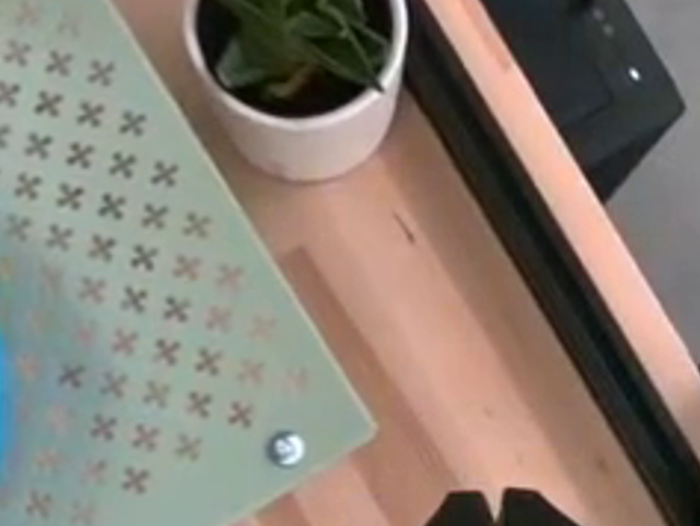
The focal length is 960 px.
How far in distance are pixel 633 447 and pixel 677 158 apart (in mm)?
961

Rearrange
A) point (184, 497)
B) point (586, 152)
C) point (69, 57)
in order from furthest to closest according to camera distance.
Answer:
1. point (586, 152)
2. point (69, 57)
3. point (184, 497)

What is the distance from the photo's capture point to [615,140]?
762 millimetres

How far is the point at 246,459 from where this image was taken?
24.9 cm

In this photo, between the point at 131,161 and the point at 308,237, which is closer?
the point at 131,161

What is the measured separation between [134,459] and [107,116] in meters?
0.091

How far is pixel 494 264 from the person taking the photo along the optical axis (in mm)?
394

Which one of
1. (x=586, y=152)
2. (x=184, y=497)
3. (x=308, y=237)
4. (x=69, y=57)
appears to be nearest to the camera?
(x=184, y=497)

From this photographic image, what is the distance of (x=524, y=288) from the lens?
39.3cm

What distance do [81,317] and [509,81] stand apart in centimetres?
21.8

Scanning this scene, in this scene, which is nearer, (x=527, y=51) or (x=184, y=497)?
(x=184, y=497)

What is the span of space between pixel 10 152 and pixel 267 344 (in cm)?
8.4

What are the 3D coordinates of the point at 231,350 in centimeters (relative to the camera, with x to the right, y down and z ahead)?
(-3.1, 2.3, 25.3)

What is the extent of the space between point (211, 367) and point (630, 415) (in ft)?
0.640

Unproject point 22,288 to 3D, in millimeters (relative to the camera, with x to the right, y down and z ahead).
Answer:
(-85, 7, 256)

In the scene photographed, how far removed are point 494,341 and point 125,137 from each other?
7.29 inches

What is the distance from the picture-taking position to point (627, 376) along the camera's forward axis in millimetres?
375

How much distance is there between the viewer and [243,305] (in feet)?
0.838

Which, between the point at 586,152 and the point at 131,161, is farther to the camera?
the point at 586,152

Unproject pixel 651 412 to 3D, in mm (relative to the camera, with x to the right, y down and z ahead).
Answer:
(121, 59, 373)

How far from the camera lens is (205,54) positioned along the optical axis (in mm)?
334

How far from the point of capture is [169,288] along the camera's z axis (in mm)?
256

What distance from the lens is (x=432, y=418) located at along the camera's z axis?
1.262ft
